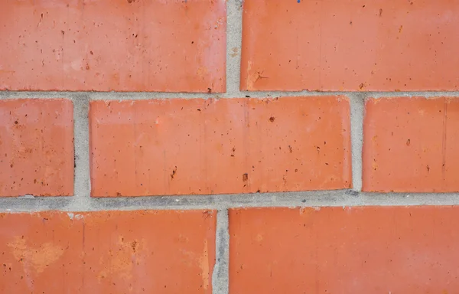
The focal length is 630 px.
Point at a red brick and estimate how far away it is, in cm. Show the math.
Pixel: (218, 145)
Edges: (92, 149), (349, 142)
Size in pixels = sqrt((349 - 92)^2 + (149 - 142)^2) = 257 px
True size ≈ 24.6 cm
Distance from the camera = focal length * true size / size in pixels = 630 * 24.6 / 257 = 60.3 cm
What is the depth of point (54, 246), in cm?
61.1
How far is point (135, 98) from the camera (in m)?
0.598
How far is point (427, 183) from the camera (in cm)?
61.6
